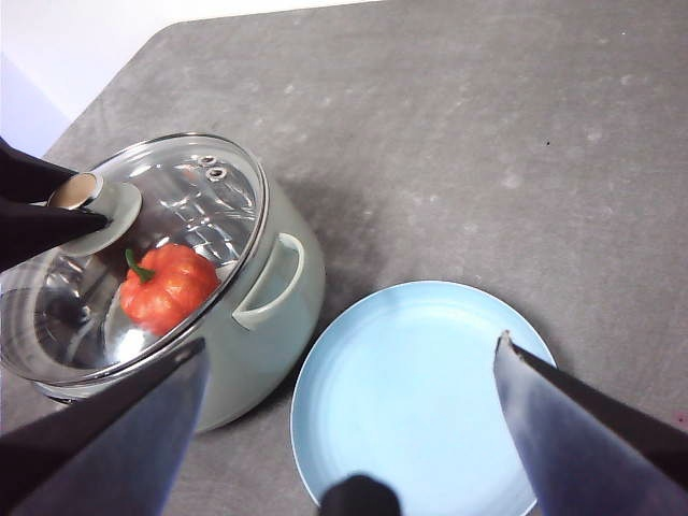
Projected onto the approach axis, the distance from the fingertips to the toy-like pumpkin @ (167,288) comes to 9.2in.
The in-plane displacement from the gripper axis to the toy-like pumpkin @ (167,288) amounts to 5.7in left and 3.6in down.
